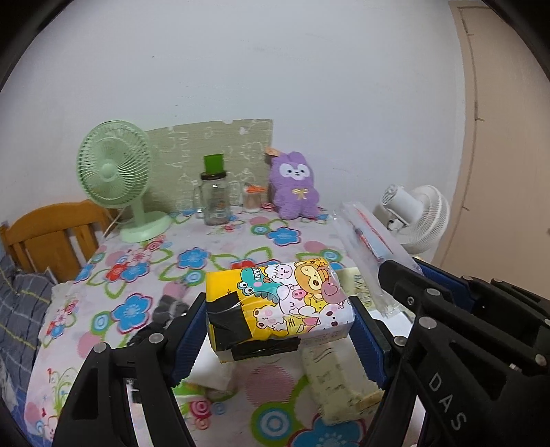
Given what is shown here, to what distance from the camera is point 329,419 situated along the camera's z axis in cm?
13.7

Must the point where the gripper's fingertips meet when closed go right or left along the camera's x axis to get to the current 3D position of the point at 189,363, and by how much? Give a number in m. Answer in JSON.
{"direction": "left", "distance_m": 0.038}

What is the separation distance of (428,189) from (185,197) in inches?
34.97

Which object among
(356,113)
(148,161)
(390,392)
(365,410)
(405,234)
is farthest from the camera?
(405,234)

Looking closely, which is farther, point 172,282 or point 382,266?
point 172,282

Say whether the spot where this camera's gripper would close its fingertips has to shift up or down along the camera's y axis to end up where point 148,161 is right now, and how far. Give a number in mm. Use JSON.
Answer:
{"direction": "up", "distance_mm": 213}

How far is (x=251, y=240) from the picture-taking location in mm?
498

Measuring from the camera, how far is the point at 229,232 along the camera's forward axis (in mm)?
528

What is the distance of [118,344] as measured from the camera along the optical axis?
22.4 centimetres

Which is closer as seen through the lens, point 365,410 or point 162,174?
point 365,410

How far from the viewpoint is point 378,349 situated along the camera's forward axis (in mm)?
68

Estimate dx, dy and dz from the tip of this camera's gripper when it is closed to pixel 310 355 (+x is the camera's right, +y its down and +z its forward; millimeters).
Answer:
(33, 78, 56)

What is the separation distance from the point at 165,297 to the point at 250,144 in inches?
20.43

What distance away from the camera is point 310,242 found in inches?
19.49

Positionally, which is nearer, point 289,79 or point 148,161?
point 148,161

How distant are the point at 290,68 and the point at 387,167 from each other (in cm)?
54.4

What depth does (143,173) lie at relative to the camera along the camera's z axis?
0.397 meters

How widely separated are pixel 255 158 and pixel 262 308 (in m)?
0.618

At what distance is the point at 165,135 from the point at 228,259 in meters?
0.449

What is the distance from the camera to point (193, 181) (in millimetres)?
627

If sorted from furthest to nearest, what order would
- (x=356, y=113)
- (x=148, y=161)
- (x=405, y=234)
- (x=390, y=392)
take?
(x=405, y=234), (x=356, y=113), (x=148, y=161), (x=390, y=392)

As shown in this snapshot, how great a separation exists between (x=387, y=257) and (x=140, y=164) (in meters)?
0.488

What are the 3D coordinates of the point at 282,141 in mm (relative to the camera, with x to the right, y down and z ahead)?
(15, -318, 631)

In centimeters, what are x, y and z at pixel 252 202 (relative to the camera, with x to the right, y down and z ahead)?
(-7.4, -11.5, 62.4)

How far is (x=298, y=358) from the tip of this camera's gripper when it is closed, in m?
0.164

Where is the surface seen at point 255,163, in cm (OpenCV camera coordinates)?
(-7.1, -24.8, 64.8)

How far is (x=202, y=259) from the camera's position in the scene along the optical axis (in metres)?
0.427
